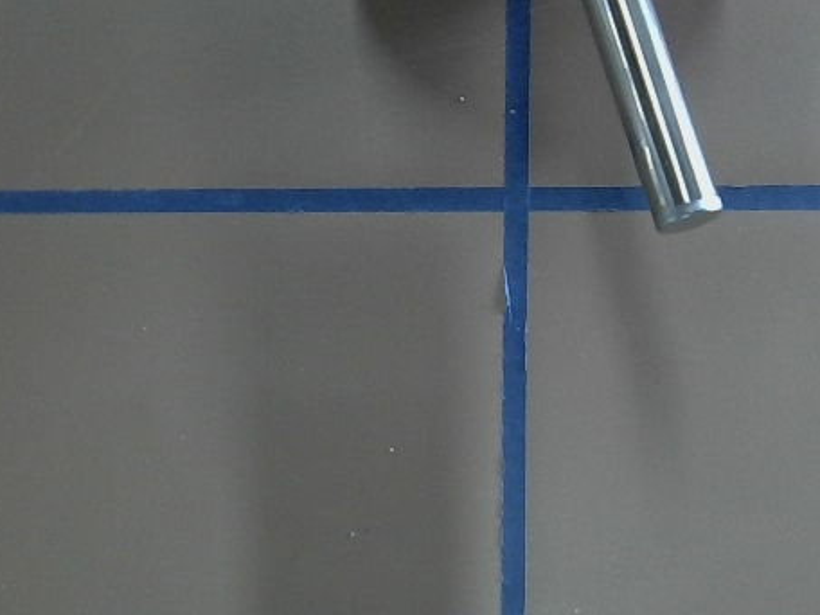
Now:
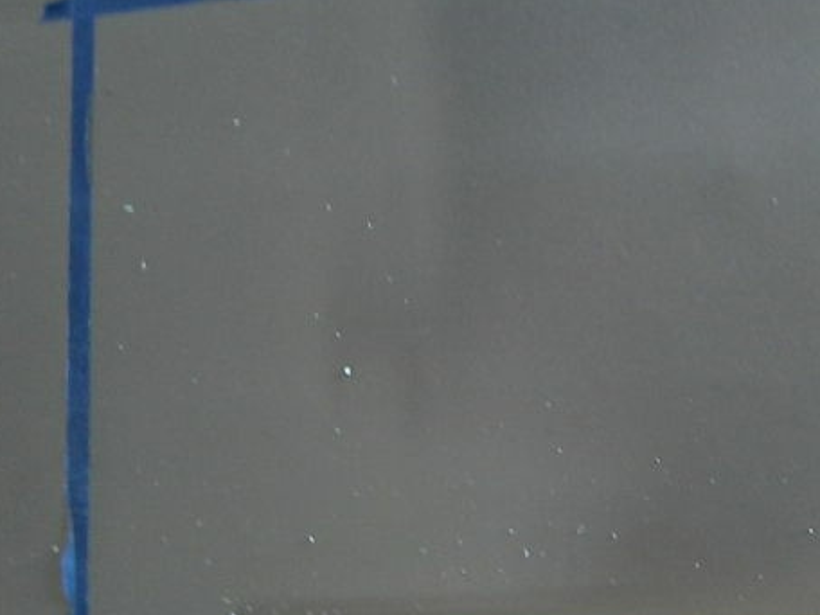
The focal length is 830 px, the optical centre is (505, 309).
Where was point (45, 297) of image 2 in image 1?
out of view
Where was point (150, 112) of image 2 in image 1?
out of view
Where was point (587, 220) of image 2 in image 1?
[40, 401]
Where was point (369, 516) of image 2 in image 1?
out of view
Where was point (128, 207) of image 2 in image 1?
out of view
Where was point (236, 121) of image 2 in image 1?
out of view
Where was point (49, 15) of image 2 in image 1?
out of view
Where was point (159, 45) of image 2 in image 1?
out of view
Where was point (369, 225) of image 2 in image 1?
out of view
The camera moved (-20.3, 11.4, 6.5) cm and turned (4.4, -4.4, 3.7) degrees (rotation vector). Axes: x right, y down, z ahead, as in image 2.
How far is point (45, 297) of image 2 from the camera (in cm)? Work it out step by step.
Same point in image 1: out of view, so can't triangulate
Depth ≈ 33.7 cm
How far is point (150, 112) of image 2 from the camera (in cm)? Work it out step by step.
Same point in image 1: out of view, so can't triangulate
Depth ≈ 33.6 cm
